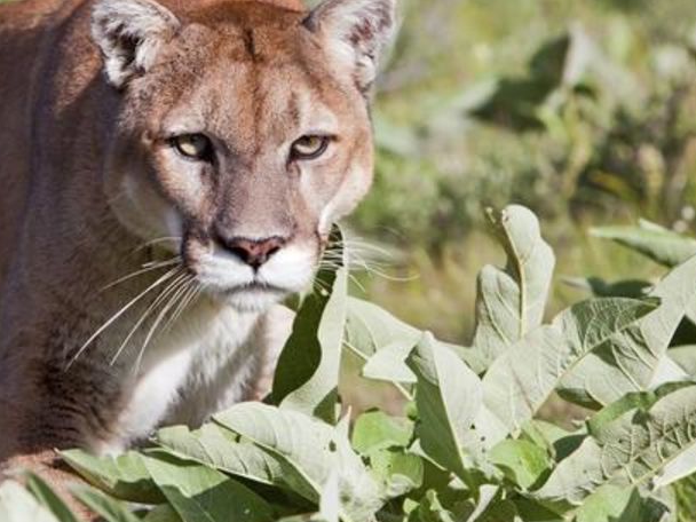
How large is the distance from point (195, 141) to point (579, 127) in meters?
6.55

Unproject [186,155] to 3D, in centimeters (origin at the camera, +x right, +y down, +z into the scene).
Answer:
(-33, -22, 863)

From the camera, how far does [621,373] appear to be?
7722 mm

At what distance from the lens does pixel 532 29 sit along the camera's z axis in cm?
2018

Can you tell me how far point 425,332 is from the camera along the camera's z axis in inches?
286

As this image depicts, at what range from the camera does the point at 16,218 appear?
9763 millimetres

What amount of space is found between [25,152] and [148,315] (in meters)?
0.92

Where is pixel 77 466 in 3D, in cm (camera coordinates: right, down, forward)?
(-49, 37, 759)

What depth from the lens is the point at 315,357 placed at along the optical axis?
806 cm

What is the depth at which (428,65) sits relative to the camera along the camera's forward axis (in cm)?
1892

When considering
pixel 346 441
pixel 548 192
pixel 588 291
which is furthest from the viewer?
pixel 548 192

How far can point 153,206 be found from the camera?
8.68 meters

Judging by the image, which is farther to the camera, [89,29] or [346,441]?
[89,29]

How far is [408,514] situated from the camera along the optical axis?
25.3 feet

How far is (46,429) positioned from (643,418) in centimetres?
207

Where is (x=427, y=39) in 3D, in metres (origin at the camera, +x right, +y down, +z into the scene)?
(0.37, -1.03, 19.45)

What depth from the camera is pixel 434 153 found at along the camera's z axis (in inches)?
644

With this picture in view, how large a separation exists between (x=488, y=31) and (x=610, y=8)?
67 cm

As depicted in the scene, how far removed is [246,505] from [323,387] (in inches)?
17.8

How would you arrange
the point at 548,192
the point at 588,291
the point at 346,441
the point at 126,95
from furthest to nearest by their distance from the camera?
the point at 548,192 > the point at 588,291 > the point at 126,95 > the point at 346,441

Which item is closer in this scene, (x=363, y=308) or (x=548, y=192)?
(x=363, y=308)

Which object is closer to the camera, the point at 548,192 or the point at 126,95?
the point at 126,95

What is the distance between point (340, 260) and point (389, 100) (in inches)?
382
